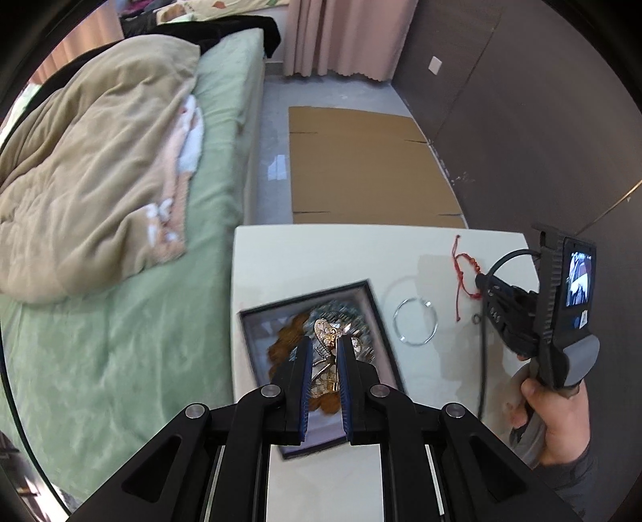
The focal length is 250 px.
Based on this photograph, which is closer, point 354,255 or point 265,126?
point 354,255

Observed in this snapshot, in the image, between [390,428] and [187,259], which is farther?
[187,259]

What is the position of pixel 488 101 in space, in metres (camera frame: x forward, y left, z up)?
(0.578, -0.611, 0.656)

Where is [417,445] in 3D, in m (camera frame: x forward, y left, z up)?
(0.054, -0.026, -0.046)

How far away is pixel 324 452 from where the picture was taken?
0.624ft

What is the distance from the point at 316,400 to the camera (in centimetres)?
18.2

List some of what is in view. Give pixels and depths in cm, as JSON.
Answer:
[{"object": "grey floor", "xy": [269, 160], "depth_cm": 86.3}, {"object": "bed", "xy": [132, 305], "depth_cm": 21.3}]

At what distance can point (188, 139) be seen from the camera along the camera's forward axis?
0.29 m

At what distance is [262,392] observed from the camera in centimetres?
8.0

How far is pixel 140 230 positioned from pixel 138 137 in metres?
0.17

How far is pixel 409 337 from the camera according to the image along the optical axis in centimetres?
23.9

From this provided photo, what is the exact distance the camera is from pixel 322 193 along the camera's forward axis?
0.83 meters

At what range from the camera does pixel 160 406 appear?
0.591 feet

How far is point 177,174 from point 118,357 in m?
0.24

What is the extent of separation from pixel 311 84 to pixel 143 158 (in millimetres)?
1320

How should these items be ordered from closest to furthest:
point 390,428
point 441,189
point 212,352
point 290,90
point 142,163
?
1. point 390,428
2. point 212,352
3. point 142,163
4. point 441,189
5. point 290,90

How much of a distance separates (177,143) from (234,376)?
1.047ft

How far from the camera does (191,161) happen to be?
0.921 ft
